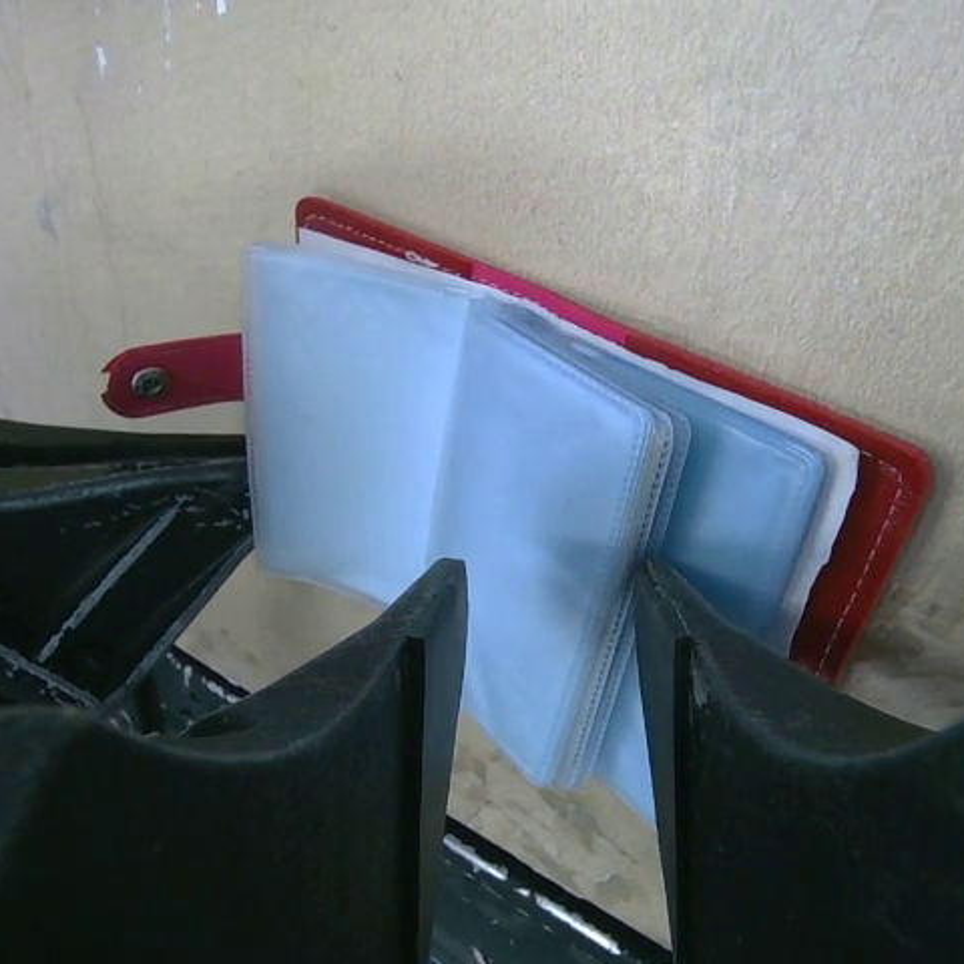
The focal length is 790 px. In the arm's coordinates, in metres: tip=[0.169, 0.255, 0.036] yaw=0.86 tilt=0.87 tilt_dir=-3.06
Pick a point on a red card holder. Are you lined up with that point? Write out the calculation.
Red card holder: at (195, 372)
Spot straight below the gripper: (577, 562)
Error right in the image ≈ -0.113 m
Error up in the image ≈ 0.027 m
Image right, in the arm's axes = (cos(yaw), sin(yaw)) = (cos(0.86), sin(0.86)) = (0.652, 0.758)
Image up, in the arm's axes = (-sin(yaw), cos(yaw)) = (-0.758, 0.652)
Move = error right × image right + error up × image up = -0.113 × (0.652, 0.758) + 0.027 × (-0.758, 0.652) = (-0.094, -0.068) m
Goal = tip + move = (0.169, 0.255) + (-0.094, -0.068) = (0.075, 0.187) m
Length of the move = √((-0.094)² + (-0.068)²) = 0.116 m
Lined up (within 0.02 m)? 0.116 ≥ 0.02, so no
